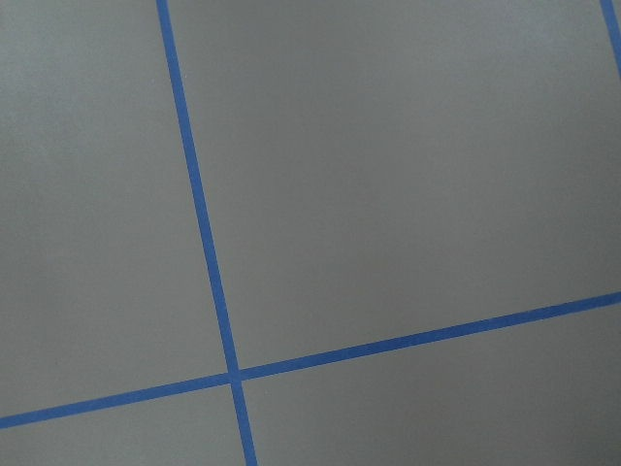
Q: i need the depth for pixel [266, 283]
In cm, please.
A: 41.2 centimeters
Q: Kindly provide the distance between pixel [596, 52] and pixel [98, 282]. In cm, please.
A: 50.2 centimeters
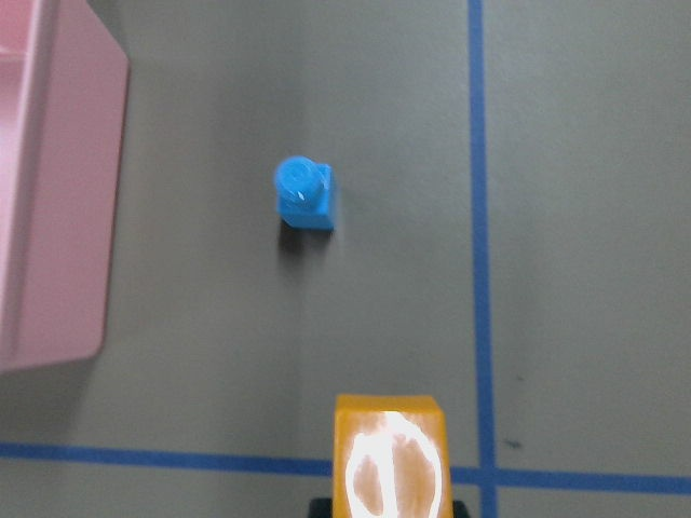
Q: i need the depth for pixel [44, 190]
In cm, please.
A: 27.1 centimeters
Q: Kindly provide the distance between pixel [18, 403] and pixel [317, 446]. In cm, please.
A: 21.2 centimeters
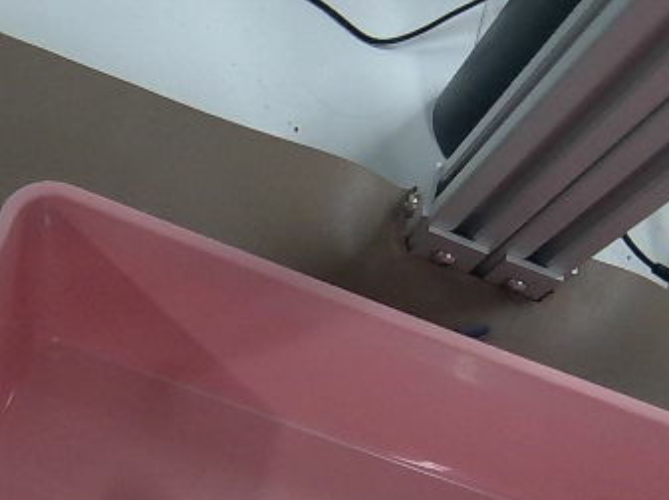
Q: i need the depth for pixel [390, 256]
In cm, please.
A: 39.1 centimeters
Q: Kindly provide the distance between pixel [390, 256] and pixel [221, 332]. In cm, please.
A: 11.4 centimeters
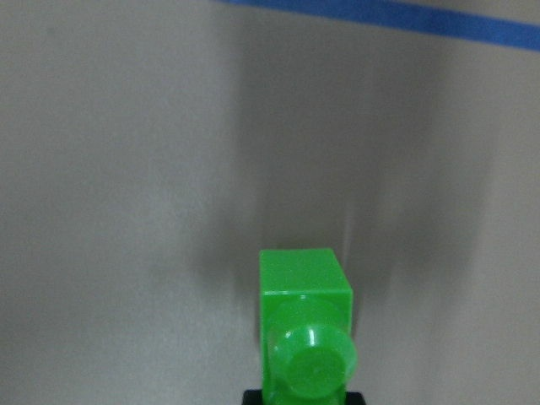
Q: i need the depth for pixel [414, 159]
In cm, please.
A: 17.3 centimeters
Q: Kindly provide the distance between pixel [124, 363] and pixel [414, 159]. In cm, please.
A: 16.3 centimeters
